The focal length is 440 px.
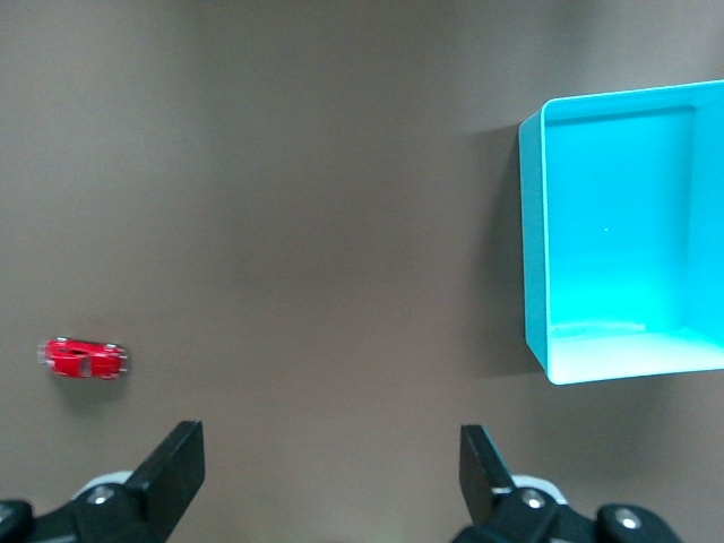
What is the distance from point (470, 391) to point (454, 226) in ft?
0.78

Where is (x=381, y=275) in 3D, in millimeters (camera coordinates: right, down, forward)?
(23, 2, 589)

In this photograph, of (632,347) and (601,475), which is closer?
(632,347)

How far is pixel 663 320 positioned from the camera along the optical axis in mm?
600

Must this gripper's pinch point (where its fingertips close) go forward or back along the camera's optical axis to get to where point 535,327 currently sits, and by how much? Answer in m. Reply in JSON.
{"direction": "forward", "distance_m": 0.386}

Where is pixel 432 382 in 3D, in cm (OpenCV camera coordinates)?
(9.6, 15.5, 62.2)

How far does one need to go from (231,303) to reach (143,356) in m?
0.15

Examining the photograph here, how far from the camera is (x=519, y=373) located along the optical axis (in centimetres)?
62.0

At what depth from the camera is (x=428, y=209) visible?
57.1 centimetres

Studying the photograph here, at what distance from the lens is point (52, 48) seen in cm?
53.0

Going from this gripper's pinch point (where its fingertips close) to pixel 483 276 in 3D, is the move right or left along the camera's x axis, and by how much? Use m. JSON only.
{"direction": "right", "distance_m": 0.171}

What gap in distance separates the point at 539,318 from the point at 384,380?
22.7 cm

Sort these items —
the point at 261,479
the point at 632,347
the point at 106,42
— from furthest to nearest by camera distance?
the point at 261,479 > the point at 632,347 > the point at 106,42

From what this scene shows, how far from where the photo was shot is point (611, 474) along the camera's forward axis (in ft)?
2.15

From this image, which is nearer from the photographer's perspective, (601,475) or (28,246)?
(28,246)

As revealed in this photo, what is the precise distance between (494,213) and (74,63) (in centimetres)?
55.9

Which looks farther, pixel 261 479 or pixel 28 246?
pixel 261 479

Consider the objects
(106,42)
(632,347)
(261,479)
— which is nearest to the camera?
(106,42)

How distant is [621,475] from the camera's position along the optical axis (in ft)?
2.15

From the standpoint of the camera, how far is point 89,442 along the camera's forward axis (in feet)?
2.11

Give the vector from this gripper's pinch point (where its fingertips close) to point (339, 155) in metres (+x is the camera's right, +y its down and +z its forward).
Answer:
(-0.021, -0.210, 0.392)

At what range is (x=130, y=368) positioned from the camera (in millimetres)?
618

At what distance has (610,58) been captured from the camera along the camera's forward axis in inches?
21.04

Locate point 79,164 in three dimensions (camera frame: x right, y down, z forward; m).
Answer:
(-0.367, -0.141, 0.558)

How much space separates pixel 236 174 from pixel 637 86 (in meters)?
0.52

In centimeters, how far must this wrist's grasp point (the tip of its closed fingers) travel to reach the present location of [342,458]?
53.0

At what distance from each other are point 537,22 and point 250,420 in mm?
649
